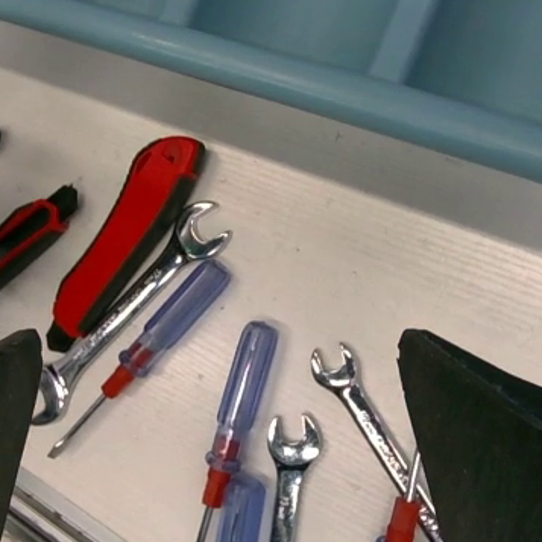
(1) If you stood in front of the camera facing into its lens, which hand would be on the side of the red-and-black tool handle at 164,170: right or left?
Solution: right
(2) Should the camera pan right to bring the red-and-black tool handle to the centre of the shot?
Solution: no
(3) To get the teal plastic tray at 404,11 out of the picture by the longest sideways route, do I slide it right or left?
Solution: left
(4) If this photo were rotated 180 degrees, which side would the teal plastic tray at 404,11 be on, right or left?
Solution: left
